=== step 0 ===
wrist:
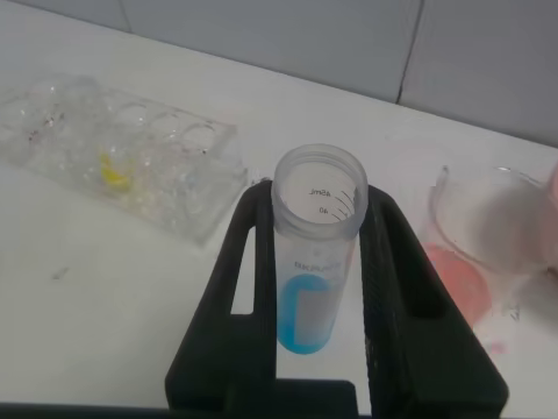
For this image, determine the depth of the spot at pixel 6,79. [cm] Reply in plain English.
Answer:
The spot at pixel 6,79 lies at roughly 50.0 centimeters from the camera.
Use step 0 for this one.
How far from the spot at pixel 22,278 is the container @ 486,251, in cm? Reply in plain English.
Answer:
The container @ 486,251 and the spot at pixel 22,278 are 40.1 centimeters apart.
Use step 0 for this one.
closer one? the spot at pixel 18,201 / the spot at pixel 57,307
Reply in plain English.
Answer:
Checking the spot at pixel 18,201 against the spot at pixel 57,307, the one with less depth is the spot at pixel 57,307.
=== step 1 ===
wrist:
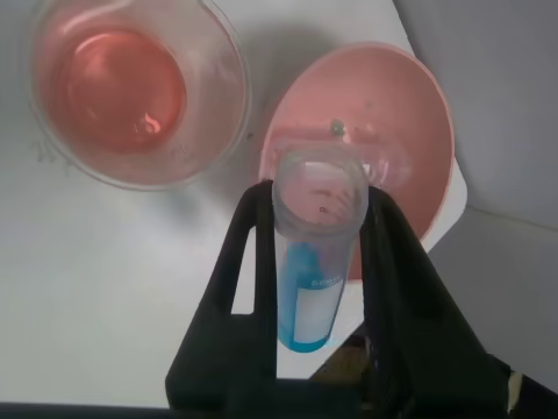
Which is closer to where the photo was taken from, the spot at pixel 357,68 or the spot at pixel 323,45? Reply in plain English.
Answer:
Between the spot at pixel 357,68 and the spot at pixel 323,45, the one closer to the camera is the spot at pixel 357,68.
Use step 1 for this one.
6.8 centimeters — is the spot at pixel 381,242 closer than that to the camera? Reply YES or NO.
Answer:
NO
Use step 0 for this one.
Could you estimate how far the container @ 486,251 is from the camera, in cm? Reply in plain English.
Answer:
Measured from the camera, the container @ 486,251 is 32.2 centimeters away.
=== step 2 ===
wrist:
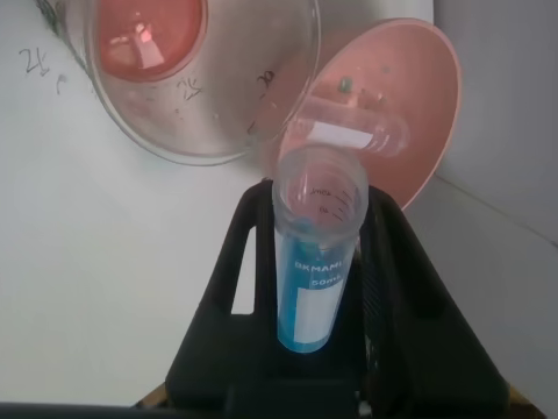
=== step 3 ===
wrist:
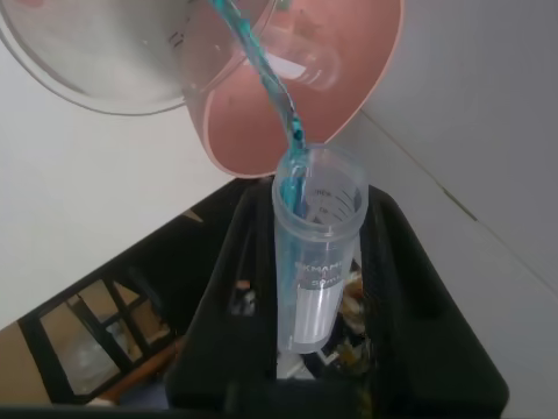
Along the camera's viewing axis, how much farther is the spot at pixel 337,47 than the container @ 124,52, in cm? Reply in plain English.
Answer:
From the viewpoint, the spot at pixel 337,47 is farther than the container @ 124,52 by approximately 5.8 centimeters.
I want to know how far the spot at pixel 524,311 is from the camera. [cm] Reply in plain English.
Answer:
The depth of the spot at pixel 524,311 is 39.5 centimeters.
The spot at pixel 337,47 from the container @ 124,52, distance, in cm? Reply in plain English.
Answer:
The estimated distance from the container @ 124,52 to the spot at pixel 337,47 is 14.8 centimeters.
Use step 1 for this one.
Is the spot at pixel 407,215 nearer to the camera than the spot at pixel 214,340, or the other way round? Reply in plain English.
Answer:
Between the spot at pixel 214,340 and the spot at pixel 407,215, the one more in the foreground is the spot at pixel 214,340.
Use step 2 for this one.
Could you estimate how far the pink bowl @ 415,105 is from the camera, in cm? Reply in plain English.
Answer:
Along the camera's viewing axis, the pink bowl @ 415,105 is 28.3 centimeters out.
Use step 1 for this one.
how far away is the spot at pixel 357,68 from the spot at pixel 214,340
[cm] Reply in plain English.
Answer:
The estimated distance from the spot at pixel 357,68 to the spot at pixel 214,340 is 21.5 centimeters.
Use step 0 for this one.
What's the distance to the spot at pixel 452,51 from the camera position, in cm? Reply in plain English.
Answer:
The depth of the spot at pixel 452,51 is 37.1 centimeters.
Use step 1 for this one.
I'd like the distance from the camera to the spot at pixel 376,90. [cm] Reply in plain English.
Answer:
The spot at pixel 376,90 is at a depth of 26.9 centimeters.
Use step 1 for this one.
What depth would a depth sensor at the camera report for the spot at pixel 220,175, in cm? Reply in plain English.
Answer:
The distance between the lens and the spot at pixel 220,175 is 27.0 centimeters.
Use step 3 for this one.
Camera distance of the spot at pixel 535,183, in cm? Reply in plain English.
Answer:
The distance between the lens and the spot at pixel 535,183 is 30.1 centimeters.
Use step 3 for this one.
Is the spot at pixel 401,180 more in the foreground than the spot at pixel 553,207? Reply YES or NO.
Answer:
NO
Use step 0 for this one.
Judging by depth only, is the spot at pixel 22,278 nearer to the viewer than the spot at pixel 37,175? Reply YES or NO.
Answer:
YES
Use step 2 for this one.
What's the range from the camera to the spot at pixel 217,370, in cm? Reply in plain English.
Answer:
Seen from the camera, the spot at pixel 217,370 lies at a depth of 7.0 centimeters.
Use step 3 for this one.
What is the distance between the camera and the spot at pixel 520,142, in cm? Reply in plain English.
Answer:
The distance from the camera to the spot at pixel 520,142 is 29.1 centimeters.
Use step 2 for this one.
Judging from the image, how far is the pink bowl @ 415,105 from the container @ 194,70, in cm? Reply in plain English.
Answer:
The pink bowl @ 415,105 and the container @ 194,70 sit about 16.3 centimeters from each other.
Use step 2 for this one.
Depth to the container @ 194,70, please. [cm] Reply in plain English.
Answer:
The distance between the camera and the container @ 194,70 comes out to 22.7 centimeters.
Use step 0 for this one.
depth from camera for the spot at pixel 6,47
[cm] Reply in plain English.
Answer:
The image puts the spot at pixel 6,47 at a depth of 54.6 centimeters.
